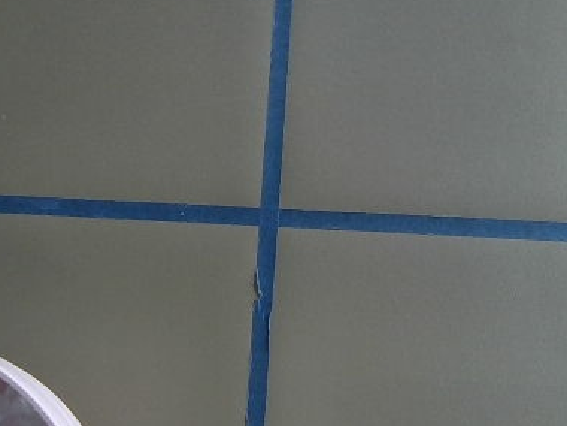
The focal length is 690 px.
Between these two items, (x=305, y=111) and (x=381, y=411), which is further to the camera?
(x=305, y=111)

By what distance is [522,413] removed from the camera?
0.351 meters

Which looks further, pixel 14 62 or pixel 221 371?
pixel 14 62

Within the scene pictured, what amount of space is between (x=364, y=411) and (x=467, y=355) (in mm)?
62

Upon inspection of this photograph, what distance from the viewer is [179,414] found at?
364 mm

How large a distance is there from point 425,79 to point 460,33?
1.25 inches

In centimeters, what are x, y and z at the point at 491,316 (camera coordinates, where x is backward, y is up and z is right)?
(-35.9, -5.4, 11.0)

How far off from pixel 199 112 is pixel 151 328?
0.121 meters

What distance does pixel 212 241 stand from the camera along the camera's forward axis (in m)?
0.376

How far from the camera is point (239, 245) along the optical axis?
0.374 meters

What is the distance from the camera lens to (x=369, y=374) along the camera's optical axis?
14.16 inches

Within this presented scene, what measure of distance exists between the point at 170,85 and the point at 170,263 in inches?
3.89

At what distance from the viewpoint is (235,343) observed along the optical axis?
367mm

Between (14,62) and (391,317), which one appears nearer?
(391,317)

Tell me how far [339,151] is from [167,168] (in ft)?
0.310

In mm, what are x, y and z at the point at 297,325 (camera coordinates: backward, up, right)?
(-366, -60, 8)

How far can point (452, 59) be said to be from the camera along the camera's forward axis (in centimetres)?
37.9

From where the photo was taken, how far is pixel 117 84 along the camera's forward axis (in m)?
0.391

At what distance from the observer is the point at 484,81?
376 mm

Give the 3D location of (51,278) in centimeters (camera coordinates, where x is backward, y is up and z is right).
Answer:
(-37.9, -3.6, -12.7)

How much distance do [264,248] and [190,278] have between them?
0.044 m
